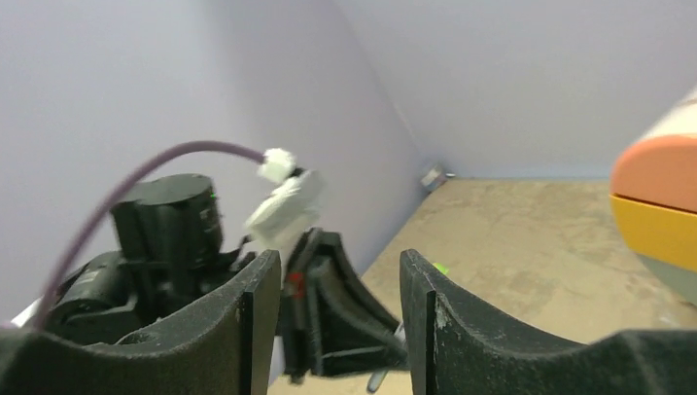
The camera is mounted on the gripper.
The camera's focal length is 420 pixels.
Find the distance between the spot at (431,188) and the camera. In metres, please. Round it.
1.00 metres
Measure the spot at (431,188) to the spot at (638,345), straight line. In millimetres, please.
982 millimetres
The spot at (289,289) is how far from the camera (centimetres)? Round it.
27 centimetres
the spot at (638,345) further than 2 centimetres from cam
Yes
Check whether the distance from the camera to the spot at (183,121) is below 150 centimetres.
Yes
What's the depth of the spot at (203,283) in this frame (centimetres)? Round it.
30 centimetres
